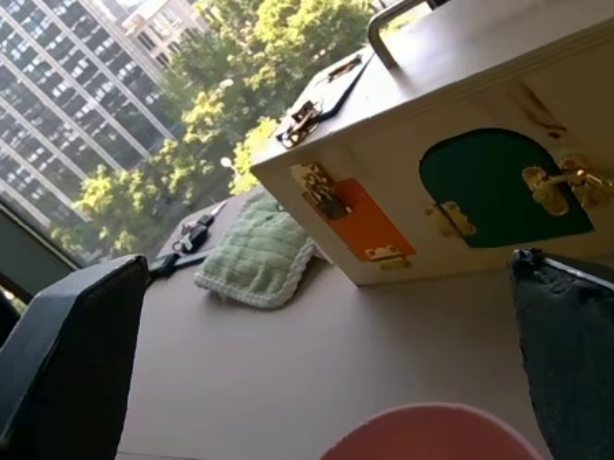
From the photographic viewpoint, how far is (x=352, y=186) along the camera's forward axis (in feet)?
1.07

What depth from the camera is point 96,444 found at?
7.2 centimetres

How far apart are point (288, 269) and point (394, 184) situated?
187mm

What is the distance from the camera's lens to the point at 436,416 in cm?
23.1

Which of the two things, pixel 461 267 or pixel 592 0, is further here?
pixel 461 267

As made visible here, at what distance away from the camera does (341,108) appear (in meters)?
0.32

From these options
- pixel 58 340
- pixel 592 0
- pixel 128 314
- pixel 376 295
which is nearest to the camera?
pixel 58 340

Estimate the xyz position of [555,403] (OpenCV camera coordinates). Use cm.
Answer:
(3.9, 2.7, 8.6)

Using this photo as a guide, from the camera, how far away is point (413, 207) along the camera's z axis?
31.7 centimetres

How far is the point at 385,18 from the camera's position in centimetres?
31.2

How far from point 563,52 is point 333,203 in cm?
15.9

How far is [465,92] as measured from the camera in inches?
9.74

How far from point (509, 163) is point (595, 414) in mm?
206

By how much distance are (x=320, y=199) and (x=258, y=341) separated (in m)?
0.17

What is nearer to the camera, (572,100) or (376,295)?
(572,100)

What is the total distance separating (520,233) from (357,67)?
0.480ft

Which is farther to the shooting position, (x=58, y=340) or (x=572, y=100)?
(x=572, y=100)

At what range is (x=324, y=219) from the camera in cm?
36.4

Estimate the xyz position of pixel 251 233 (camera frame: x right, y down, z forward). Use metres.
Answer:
(-0.055, 0.004, 0.535)

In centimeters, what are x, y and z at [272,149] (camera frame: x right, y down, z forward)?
(-2.3, -5.2, 35.4)

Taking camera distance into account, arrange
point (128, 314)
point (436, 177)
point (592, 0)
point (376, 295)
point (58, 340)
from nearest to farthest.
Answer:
point (58, 340), point (128, 314), point (592, 0), point (436, 177), point (376, 295)

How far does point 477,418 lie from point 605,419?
15.7cm

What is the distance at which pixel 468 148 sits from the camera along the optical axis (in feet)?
0.88
